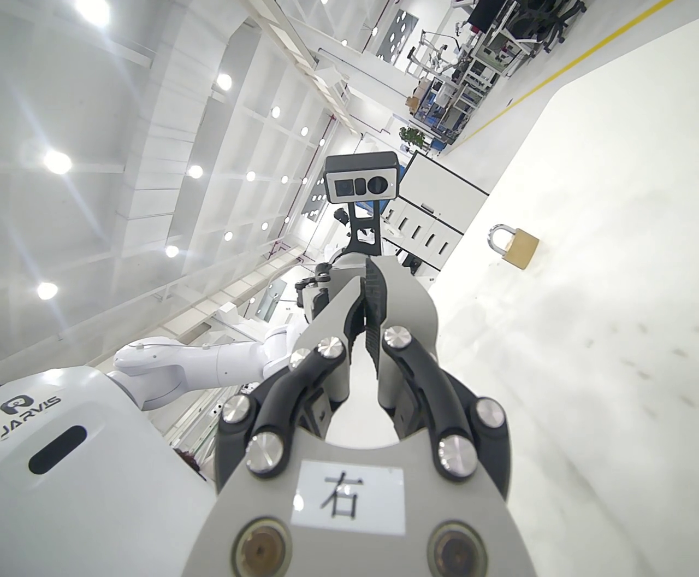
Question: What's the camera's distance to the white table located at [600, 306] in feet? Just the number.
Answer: 0.6

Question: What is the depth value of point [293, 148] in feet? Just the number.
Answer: 21.4

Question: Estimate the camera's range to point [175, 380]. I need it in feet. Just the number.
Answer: 1.7

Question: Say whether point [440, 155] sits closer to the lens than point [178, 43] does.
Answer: no

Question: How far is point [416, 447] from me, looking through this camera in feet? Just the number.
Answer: 0.2

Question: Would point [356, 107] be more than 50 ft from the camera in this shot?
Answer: no

